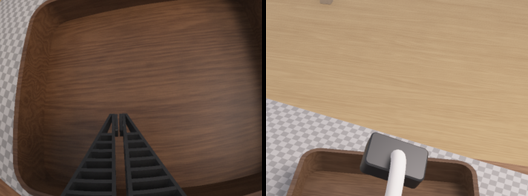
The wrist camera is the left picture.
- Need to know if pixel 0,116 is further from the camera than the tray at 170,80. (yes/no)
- yes
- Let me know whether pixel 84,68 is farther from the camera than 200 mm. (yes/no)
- no
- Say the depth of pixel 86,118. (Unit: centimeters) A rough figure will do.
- 16 cm
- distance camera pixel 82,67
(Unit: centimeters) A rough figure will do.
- 17 cm
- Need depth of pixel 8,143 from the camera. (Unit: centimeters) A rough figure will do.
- 18 cm
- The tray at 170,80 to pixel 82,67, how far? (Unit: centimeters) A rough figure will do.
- 9 cm
